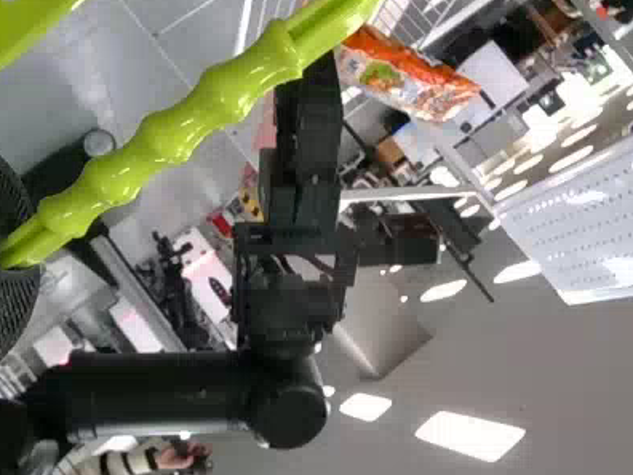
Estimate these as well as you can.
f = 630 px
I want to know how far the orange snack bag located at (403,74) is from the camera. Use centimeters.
It's about 84.8 centimeters away.

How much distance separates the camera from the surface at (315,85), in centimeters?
About 42.0 centimeters.

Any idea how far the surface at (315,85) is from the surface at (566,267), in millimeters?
Straight line: 627 millimeters.

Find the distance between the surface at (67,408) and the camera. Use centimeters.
That's 52.0 centimeters.

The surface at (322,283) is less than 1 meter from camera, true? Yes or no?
yes

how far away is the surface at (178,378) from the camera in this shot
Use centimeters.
About 54.9 centimeters.

